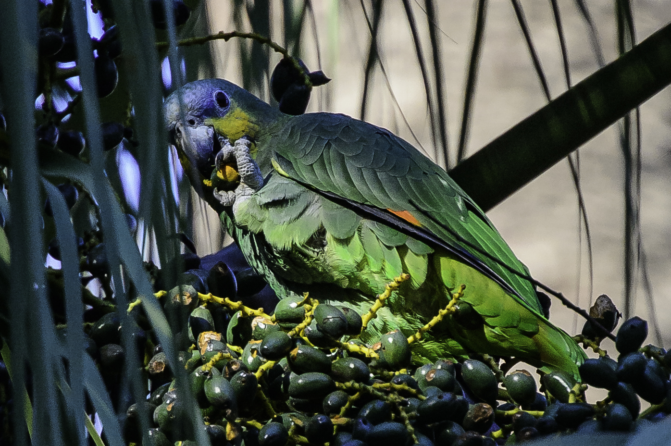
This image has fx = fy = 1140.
camera range to the point at (x=645, y=371): 26.2 inches.
the dark round palm fruit seen at (x=220, y=393) observed depth: 27.1 inches.
the point at (x=300, y=30) range from camera: 39.7 inches.
depth reading for the point at (x=241, y=150): 40.5 inches.
the point at (x=645, y=371) to the dark round palm fruit seen at (x=220, y=393) straight line: 9.9 inches.
distance the point at (x=611, y=103) to the point at (x=300, y=30): 10.9 inches.
